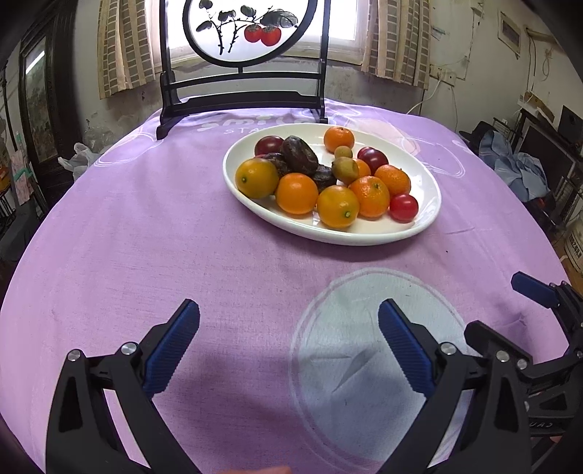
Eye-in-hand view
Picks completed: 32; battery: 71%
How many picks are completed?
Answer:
32 picks are completed.
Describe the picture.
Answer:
A white oval dish of round orange, red and dark produce sits on a table with a purple cover, with a black chair and a curtained window behind it and black gripper parts in the foreground.
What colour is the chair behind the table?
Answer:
The chair is black.
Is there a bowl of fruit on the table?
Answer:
Yes, a bowl of fruit is on the table.
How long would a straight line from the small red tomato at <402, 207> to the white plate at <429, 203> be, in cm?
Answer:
4 cm
